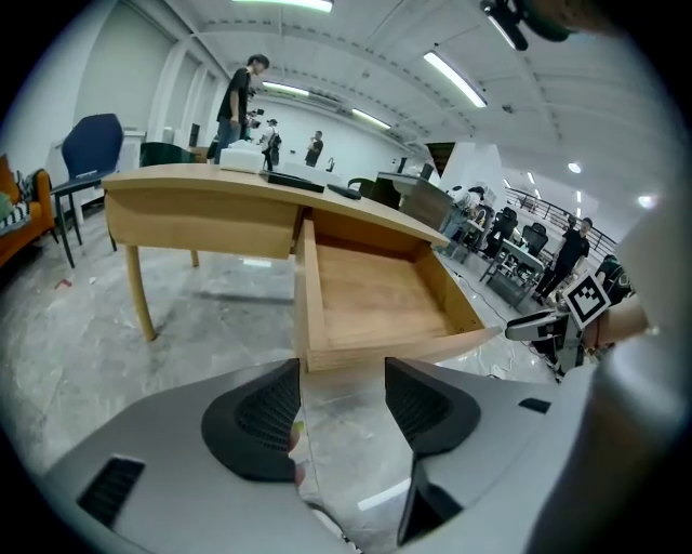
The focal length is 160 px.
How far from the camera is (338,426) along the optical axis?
0.337 metres

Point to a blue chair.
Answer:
[93, 146]

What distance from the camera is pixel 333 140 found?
424.3 centimetres

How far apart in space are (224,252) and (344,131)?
599.5 cm

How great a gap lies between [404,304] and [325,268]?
0.552ft

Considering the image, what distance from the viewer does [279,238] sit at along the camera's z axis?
0.286 meters

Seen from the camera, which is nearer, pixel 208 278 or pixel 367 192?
pixel 208 278

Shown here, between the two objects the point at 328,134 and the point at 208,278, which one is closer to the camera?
the point at 208,278

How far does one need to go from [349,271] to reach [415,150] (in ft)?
21.947

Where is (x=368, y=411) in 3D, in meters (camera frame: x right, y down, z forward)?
(0.069, 0.378, 0.389)

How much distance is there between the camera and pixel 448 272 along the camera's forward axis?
0.354m

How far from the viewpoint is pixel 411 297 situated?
13.28 inches

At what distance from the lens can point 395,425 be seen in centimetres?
36.7

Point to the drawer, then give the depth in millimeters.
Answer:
[372, 291], 300 millimeters

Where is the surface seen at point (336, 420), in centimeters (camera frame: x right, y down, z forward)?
(-1.9, 37.0, 35.0)

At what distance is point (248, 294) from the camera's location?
1.991 ft

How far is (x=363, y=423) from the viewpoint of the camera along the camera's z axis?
0.358m

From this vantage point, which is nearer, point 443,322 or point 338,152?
point 443,322

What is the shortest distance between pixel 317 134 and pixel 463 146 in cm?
368.5
